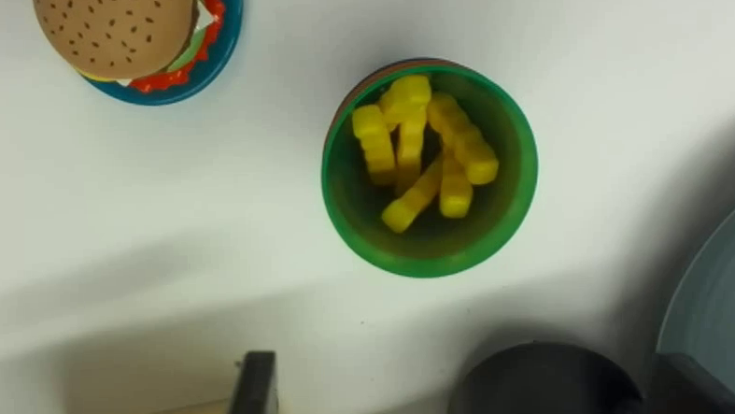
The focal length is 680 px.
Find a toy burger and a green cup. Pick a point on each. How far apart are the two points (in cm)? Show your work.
Toy burger: pixel (138, 7), depth ≈ 28.2 cm
Green cup: pixel (445, 245), depth ≈ 27.8 cm
Gap in the image plane ≈ 16.0 cm
Depth gap = 28.2 - 27.8 = 0.4 cm
Total distance = √(gap in the image plane² + depth gap²) = √(16.0² + 0.4²) = 16.0 cm
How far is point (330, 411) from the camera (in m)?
0.428
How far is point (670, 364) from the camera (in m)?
0.148
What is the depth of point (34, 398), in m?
0.442
